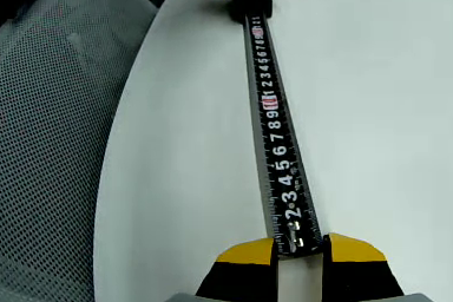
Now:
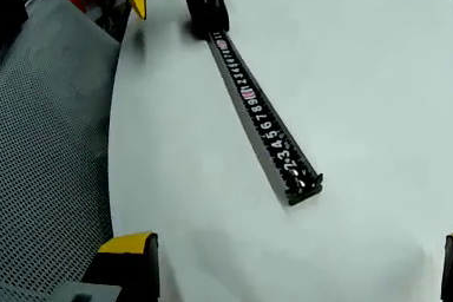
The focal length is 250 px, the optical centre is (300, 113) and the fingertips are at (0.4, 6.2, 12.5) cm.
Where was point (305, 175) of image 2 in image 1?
[307, 233]
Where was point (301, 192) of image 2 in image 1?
[295, 252]
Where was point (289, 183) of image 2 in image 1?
[284, 236]
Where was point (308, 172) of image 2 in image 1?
[311, 231]
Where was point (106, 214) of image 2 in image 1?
[93, 196]
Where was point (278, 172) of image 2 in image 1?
[276, 218]
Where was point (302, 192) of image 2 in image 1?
[296, 252]
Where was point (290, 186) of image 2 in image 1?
[284, 239]
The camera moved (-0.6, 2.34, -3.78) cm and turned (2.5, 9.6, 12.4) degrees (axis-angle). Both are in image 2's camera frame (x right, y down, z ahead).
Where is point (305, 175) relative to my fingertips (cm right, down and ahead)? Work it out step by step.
Match in image 1: (307, 233)
Lens distortion: too large to triangulate
Depth by eye ≈ 15.8 cm
Right of the camera = (x − centre x) × depth / focal length = (305 − 300) × 15.8 / 250 = 0.3 cm
Down from the camera = (y − centre y) × depth / focal length = (175 − 113) × 15.8 / 250 = 3.9 cm
From the fingertips = (right, down, depth) − fingertips = (0.3, 3.9, 15.8) − (0.4, 6.2, 12.5) = (-0.1, -2.3, 3.3) cm
Between the fingers? no
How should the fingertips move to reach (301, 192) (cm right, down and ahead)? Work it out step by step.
Match in image 1: (295, 252)
Lens distortion: too large to triangulate
Depth by eye ≈ 15.1 cm
Right of the camera ≈ 0.0 cm
Down from the camera ≈ 5.0 cm
From the fingertips = (right, down, depth) − fingertips = (0.0, 5.0, 15.1) − (0.4, 6.2, 12.5) = (-0.4, -1.2, 2.6) cm
Between the fingers? no
